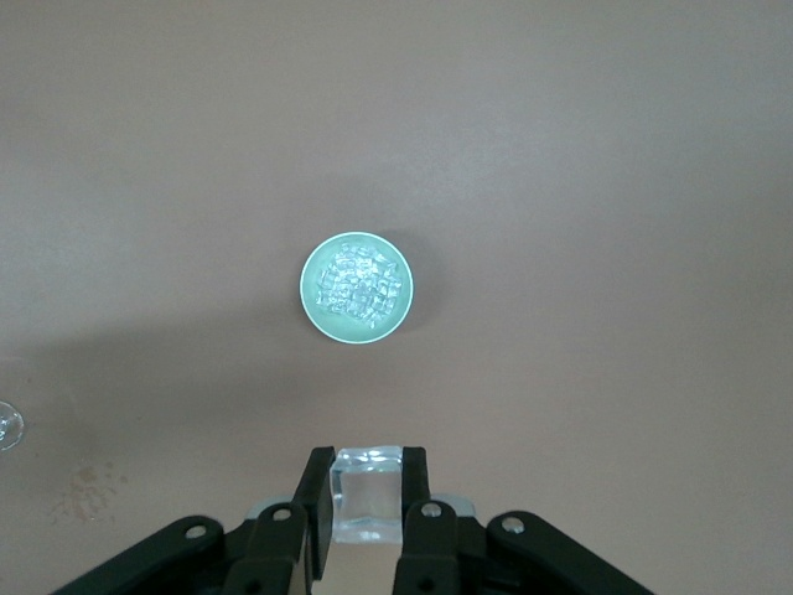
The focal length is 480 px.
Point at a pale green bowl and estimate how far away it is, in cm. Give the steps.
Location: (357, 286)
Edge pixels: (299, 288), (414, 288)
Apparent span = 414 − 299 = 115 px
Real span ≈ 13.9 cm
Depth = focal length × real span ÷ apparent span = 480 × 13.9 ÷ 115 = 58.0 cm
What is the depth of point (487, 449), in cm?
65.9
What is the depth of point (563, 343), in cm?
63.8
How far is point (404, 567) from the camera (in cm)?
8.9
